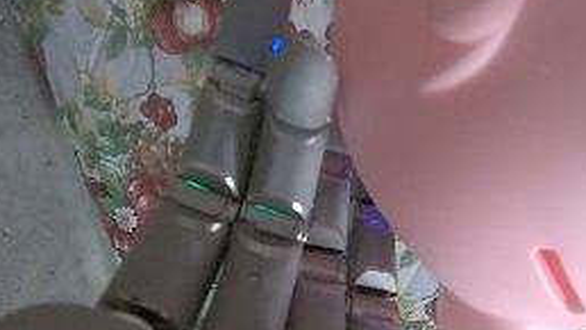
Along the camera's viewing axis, pixel <114, 171> is 706 mm out.
Measured from the camera, the farther of pixel <428, 297> and pixel <121, 244> is pixel <121, 244>.
Pixel <37, 262> lies at a distance from pixel <298, 142> of about 626 mm.
The range from the camera to pixel <37, 262> is 653 mm.
Seen from the camera, pixel <298, 142> lies at a depth of 112 mm.
The distance from the camera to pixel <105, 64> comes out to 680 mm.
In the real scene, pixel <428, 297> and pixel <114, 171> are separated by 423 mm, point to point.
The actual distance between pixel <121, 244> and pixel <105, 64> is close to 211 mm.
